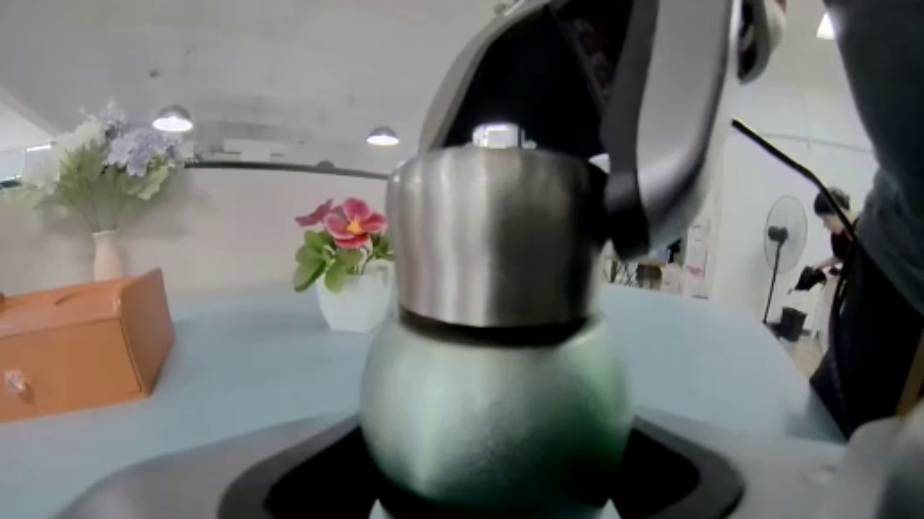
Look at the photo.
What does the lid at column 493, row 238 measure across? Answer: 5.9cm
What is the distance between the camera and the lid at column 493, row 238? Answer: 6.5cm
